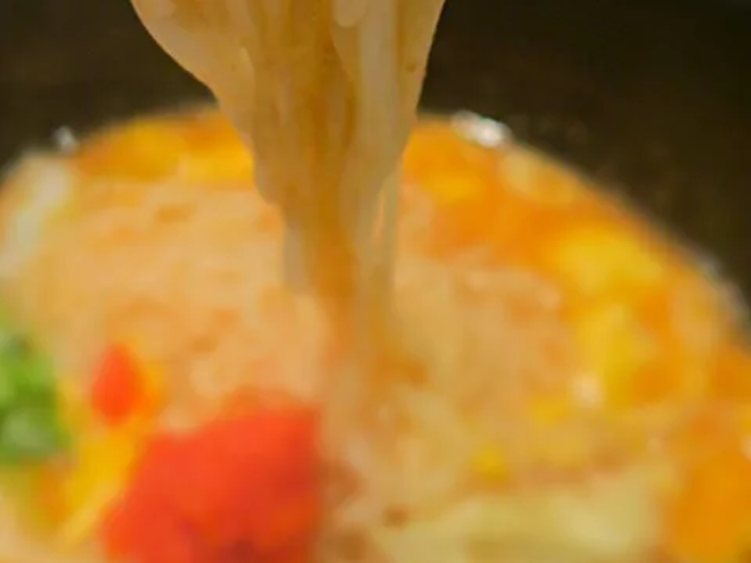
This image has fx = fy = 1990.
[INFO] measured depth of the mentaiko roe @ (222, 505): 15.4 in
